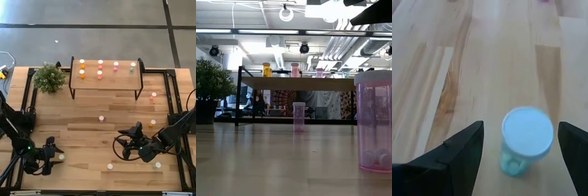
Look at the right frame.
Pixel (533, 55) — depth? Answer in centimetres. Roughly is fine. 21 cm
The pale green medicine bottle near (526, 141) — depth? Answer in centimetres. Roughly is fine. 8 cm
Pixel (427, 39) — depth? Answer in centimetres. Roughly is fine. 22 cm
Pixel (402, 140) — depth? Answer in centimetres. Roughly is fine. 15 cm
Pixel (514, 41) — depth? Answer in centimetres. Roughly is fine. 22 cm
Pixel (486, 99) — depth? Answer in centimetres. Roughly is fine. 17 cm
